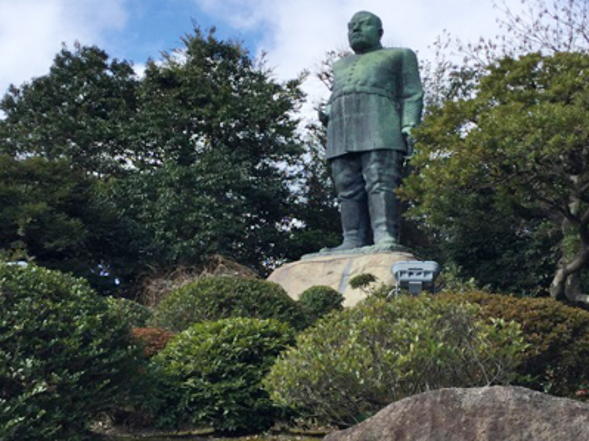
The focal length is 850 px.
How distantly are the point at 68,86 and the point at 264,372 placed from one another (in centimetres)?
1599

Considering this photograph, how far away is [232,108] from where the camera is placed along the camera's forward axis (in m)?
18.3

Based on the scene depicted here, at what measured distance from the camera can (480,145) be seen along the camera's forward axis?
1120cm

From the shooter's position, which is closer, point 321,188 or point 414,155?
point 414,155

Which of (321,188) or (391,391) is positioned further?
(321,188)

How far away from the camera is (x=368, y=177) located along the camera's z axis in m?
12.5

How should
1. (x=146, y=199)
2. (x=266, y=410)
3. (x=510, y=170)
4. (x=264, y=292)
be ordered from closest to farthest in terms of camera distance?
(x=266, y=410), (x=264, y=292), (x=510, y=170), (x=146, y=199)

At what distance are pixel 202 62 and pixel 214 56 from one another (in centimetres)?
36

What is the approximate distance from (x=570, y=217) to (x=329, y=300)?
3.97m

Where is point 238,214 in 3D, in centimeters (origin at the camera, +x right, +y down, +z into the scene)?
(-116, -12, 1800)

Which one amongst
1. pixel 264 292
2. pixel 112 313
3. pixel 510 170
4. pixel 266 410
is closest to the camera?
pixel 112 313

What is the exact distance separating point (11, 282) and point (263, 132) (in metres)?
14.7

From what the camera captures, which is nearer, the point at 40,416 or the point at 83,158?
the point at 40,416

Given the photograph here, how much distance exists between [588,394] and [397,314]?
1913 mm

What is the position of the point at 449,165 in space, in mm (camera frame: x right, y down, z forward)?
(2132, -755, 11595)

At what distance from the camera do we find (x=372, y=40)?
12.8 metres

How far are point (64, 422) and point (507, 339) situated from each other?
8.82 feet

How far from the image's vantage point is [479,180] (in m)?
12.0

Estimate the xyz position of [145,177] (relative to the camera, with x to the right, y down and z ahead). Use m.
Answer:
(-3.05, -0.87, 17.93)

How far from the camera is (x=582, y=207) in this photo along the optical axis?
12905 millimetres

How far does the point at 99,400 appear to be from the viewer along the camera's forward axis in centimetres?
426

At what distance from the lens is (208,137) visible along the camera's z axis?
1891cm

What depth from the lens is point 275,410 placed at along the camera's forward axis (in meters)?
7.20
